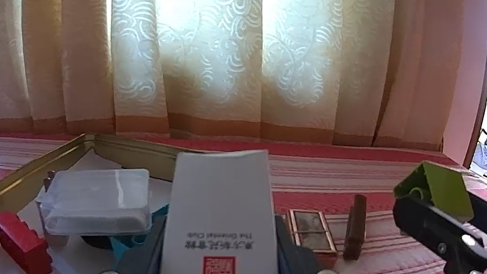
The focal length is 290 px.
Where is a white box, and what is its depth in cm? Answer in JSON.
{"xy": [221, 243], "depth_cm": 9.6}
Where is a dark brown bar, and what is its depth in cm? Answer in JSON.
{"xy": [356, 227], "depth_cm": 25.5}
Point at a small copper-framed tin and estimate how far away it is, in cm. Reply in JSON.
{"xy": [311, 231], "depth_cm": 25.5}
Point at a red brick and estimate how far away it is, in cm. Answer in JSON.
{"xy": [22, 246], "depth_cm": 16.6}
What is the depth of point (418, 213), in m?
0.111
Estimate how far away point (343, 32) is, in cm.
44.2
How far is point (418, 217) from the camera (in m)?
0.110
